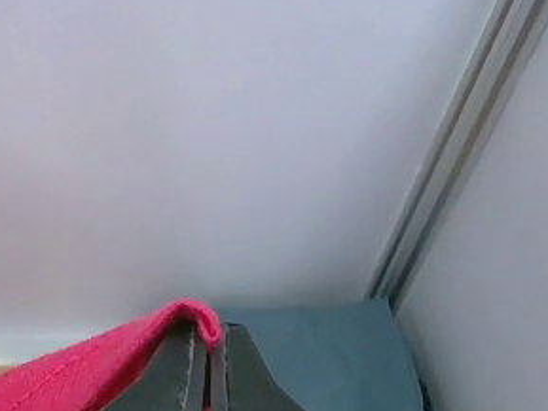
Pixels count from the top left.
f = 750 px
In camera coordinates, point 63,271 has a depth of 27.1 in.
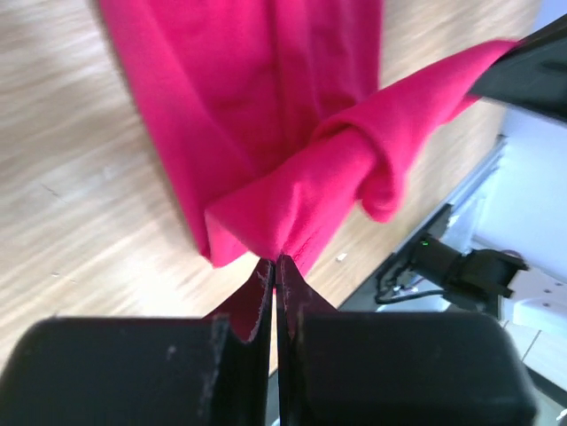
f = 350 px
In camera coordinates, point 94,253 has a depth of 7.3 in.
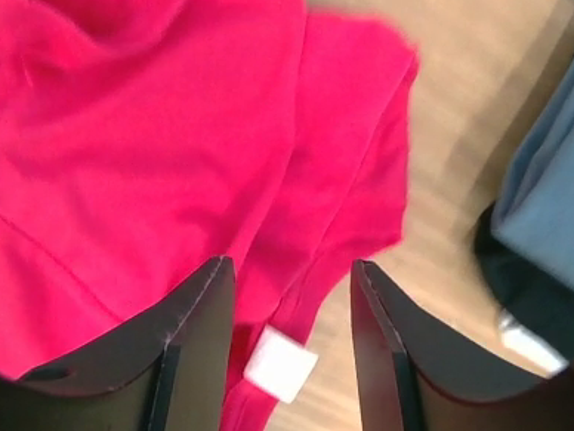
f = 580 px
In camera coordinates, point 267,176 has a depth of 11.2 in.
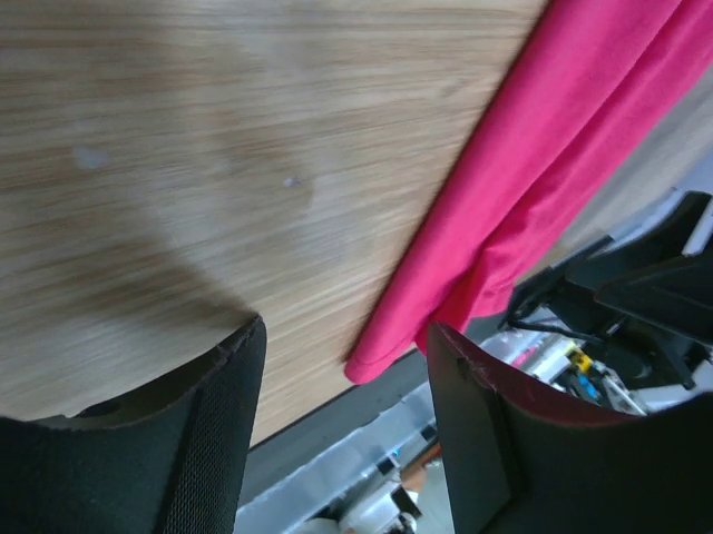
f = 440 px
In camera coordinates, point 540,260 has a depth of 15.5 in.
